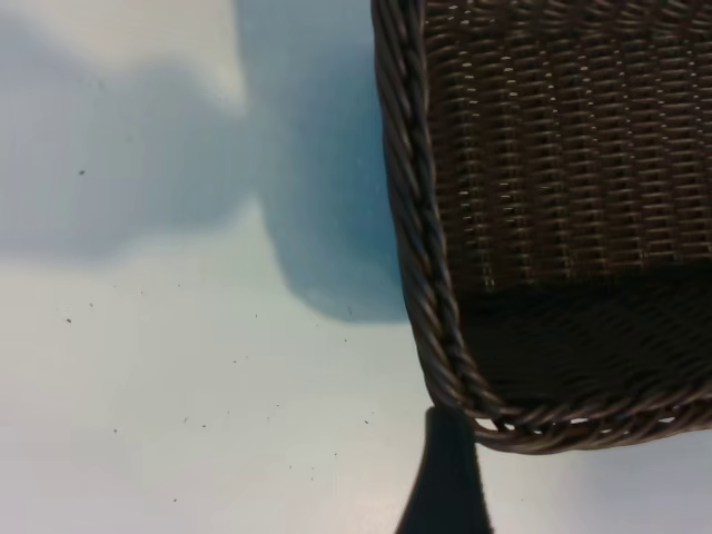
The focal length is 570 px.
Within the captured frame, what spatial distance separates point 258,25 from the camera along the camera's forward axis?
145mm

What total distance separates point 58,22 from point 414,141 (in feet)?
0.286

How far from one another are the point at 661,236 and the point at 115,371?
0.471ft

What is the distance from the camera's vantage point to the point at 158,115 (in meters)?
0.137

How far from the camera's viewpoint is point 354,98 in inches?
5.96

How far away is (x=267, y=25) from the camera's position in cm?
14.6

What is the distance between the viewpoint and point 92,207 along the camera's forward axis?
0.131 m

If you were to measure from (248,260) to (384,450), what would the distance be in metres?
0.059

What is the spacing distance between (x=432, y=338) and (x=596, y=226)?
6.9 cm

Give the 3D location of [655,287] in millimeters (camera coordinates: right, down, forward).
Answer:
(79, 10, 156)

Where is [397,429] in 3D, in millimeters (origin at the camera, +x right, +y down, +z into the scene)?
(9, 46, 148)

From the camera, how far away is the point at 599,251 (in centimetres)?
15.5

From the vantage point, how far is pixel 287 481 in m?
0.139

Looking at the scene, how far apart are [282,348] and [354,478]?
37 mm

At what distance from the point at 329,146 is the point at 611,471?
121 millimetres

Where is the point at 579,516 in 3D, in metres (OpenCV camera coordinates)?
(0.060, 0.074, 0.161)

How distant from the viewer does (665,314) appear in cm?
15.0

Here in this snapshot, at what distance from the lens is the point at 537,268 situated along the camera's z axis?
0.152 m
